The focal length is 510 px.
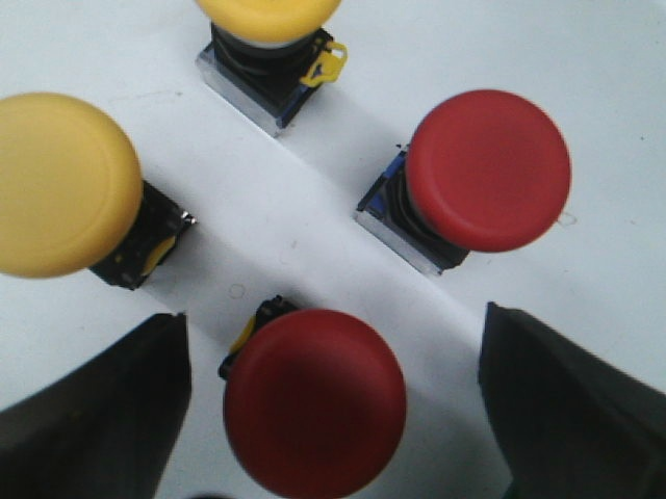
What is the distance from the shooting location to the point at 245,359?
0.352ft

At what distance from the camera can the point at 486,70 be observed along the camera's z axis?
0.20 meters

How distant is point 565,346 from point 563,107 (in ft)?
0.48

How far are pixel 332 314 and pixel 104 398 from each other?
0.161 ft

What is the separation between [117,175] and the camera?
0.346 feet

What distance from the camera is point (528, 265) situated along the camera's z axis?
0.20 metres

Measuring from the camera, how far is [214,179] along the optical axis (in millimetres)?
184

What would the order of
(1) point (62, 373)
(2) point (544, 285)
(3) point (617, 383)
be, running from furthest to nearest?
(2) point (544, 285) → (1) point (62, 373) → (3) point (617, 383)

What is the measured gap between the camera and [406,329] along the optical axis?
0.614ft

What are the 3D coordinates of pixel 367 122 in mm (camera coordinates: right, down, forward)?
(13, -40, 195)

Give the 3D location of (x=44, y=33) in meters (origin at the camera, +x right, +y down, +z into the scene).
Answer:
(-0.103, -0.068, 0.182)

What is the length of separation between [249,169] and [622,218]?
148mm

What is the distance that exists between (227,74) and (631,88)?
0.17 meters

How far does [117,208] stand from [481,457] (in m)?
0.15

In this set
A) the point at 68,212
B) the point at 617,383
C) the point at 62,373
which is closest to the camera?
the point at 617,383

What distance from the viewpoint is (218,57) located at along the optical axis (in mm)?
157

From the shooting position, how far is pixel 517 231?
4.58 inches

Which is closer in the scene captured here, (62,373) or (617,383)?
(617,383)

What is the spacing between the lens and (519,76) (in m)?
0.21

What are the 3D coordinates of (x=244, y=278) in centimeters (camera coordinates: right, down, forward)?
(-3.2, 1.8, 18.1)

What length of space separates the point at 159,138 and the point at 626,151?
0.18 meters

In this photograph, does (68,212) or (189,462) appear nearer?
(68,212)

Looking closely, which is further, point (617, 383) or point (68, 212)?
point (68, 212)
